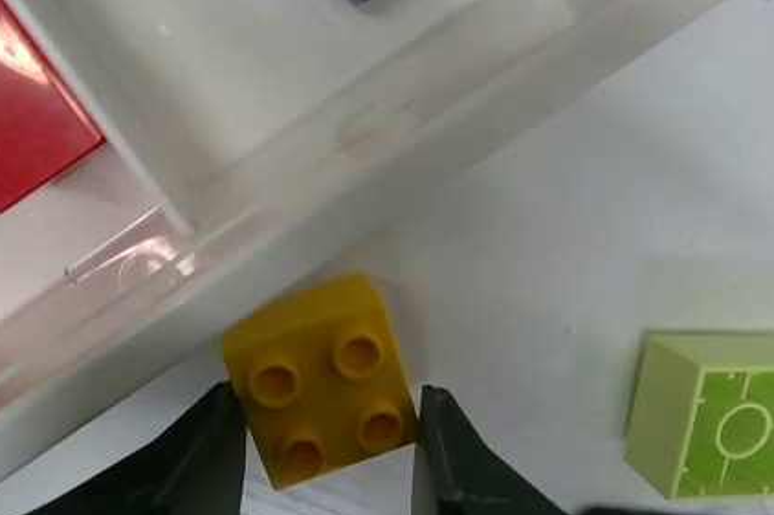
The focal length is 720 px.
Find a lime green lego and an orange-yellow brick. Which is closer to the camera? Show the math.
Lime green lego: at (738, 415), depth ≈ 15.2 cm
Orange-yellow brick: at (314, 363), depth ≈ 13.1 cm
Depths: 13.1 < 15.2
Closer: orange-yellow brick
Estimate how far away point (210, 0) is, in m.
0.125
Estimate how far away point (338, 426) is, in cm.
13.5
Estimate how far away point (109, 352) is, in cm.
9.4
